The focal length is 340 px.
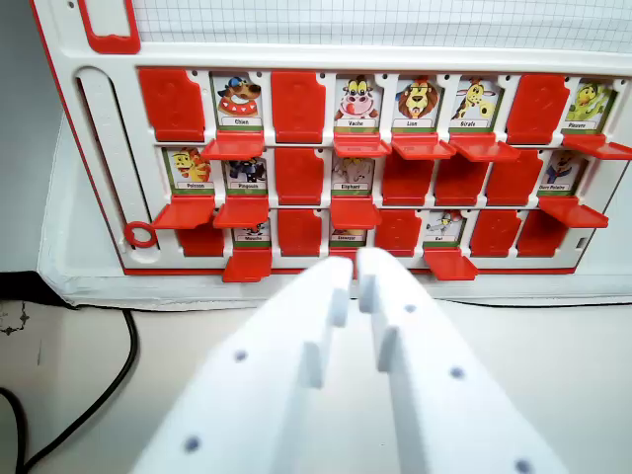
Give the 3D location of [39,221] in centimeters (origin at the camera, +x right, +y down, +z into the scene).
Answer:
(-20.1, -0.2, 24.8)

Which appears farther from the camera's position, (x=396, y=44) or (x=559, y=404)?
(x=559, y=404)

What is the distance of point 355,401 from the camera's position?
0.24 m

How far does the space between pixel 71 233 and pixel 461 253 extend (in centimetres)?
27.8

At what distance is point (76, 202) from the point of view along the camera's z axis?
0.26 m

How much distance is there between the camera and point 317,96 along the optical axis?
0.18 m

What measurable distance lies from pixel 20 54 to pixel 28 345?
20.2 centimetres

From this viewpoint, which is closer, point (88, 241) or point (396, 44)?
point (396, 44)

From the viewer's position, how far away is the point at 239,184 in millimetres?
210

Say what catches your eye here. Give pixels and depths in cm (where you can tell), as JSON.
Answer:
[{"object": "red ring", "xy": [139, 234]}, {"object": "red-and-white game board", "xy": [99, 148], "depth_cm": 19.2}, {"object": "black cable", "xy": [113, 385]}, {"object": "pale table", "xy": [553, 346], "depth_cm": 25.1}]

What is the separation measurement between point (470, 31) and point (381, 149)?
69 mm

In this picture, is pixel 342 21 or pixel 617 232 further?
pixel 617 232

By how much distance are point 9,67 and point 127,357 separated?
0.21 meters

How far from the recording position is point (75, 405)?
227 mm

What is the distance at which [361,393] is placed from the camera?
0.791 ft

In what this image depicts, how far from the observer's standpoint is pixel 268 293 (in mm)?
243

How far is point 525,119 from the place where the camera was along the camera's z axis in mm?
189

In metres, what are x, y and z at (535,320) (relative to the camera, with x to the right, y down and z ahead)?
(0.164, 0.072, 0.258)
